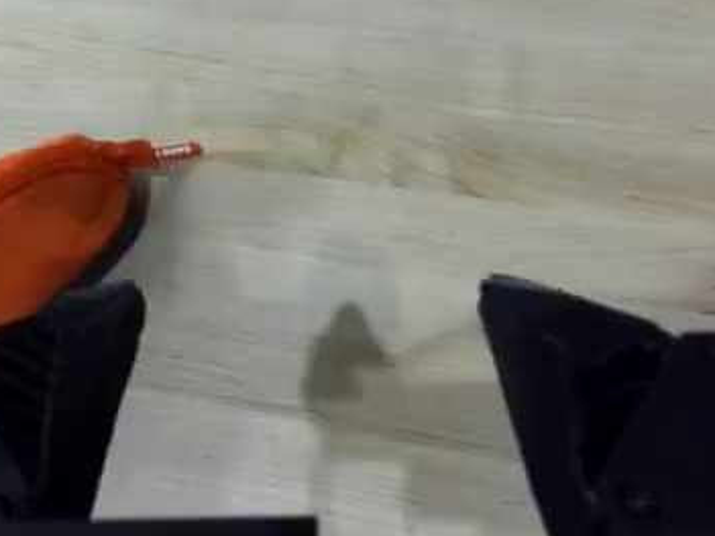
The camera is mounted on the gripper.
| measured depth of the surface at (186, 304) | 42.5 cm |
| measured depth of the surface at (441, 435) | 40.3 cm |
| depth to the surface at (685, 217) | 40.4 cm |
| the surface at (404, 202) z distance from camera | 41.9 cm |
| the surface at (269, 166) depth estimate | 42.9 cm |
